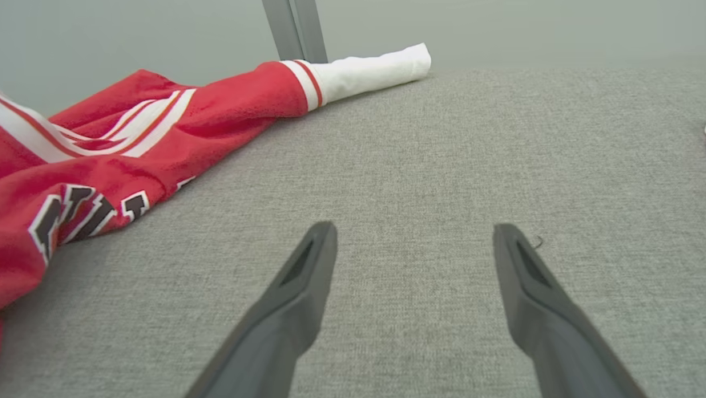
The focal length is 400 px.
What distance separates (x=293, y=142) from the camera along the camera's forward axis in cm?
27.0

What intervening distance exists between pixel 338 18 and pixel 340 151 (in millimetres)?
426

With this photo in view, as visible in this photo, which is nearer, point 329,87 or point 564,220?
point 564,220

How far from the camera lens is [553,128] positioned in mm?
239

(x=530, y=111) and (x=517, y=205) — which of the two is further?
(x=530, y=111)

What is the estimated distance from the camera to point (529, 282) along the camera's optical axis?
0.082 m

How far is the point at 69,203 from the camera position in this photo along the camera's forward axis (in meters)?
0.200

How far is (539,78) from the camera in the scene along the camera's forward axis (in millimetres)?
302

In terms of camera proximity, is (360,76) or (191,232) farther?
(360,76)

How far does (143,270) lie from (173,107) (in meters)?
0.127

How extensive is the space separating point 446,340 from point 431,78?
0.246 meters

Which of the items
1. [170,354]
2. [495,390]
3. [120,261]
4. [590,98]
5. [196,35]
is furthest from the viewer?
[196,35]

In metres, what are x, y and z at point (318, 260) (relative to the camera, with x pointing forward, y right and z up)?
(0.095, -0.008, -0.015)

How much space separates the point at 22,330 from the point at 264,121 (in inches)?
6.67

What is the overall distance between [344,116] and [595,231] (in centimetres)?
18.2

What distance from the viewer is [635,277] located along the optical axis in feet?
0.500

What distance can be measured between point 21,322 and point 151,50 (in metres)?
0.596

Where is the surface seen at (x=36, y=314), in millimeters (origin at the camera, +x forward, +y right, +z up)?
(196, -147, -54)

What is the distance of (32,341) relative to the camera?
184mm

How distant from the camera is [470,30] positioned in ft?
1.916

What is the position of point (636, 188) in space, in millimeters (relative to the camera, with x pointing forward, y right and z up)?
(189, 146, 6)

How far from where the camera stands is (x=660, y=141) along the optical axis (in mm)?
215

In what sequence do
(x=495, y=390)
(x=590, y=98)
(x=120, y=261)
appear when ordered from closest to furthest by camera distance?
(x=495, y=390) < (x=120, y=261) < (x=590, y=98)
